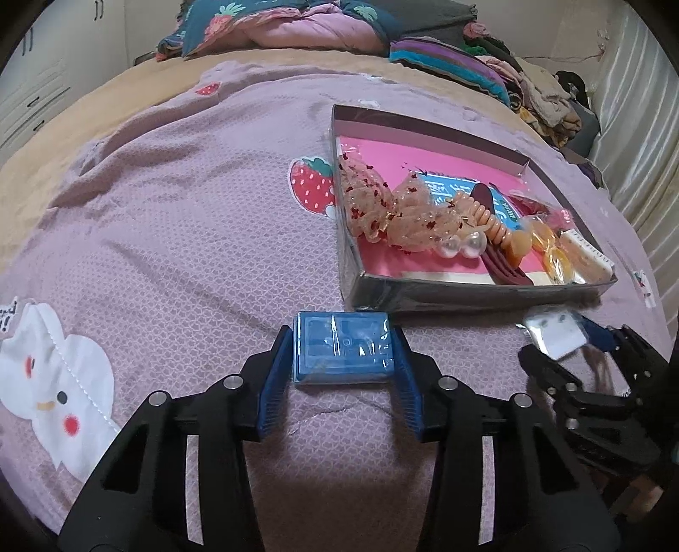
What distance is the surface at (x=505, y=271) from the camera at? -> About 168 mm.
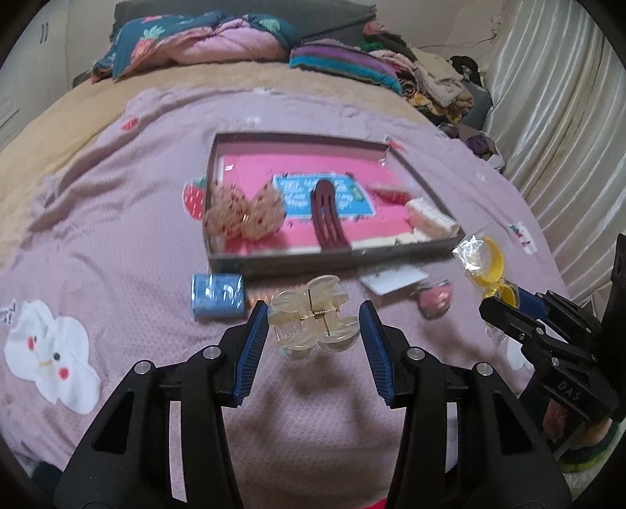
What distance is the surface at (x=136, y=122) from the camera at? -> About 314 mm.
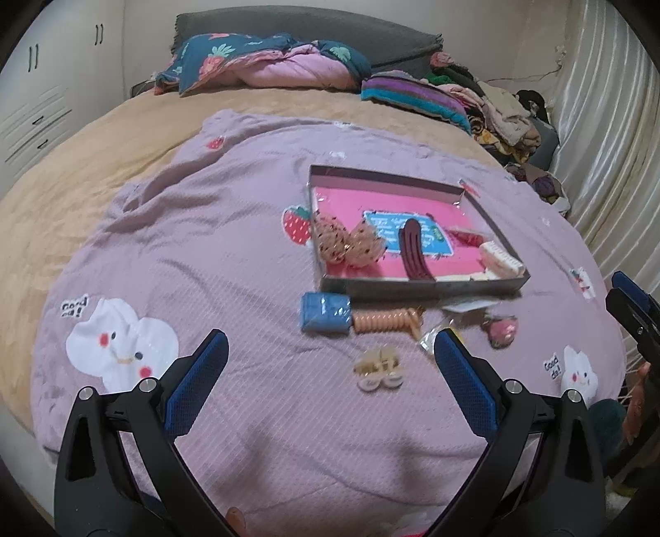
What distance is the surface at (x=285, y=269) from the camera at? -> About 270 mm.
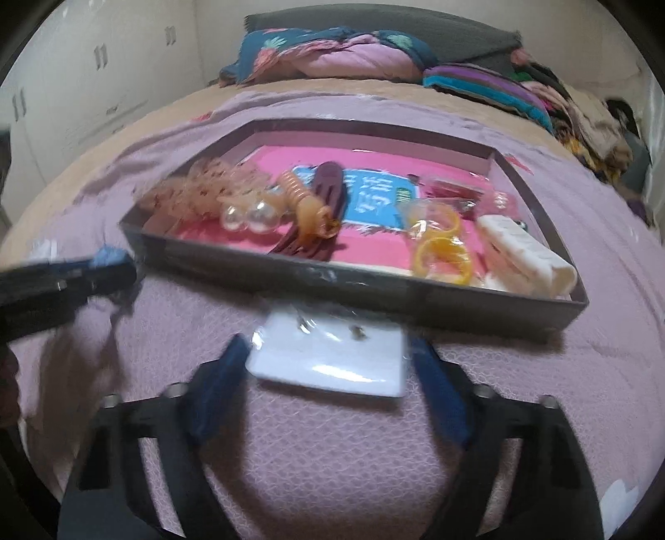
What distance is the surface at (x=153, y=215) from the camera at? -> About 159 mm.
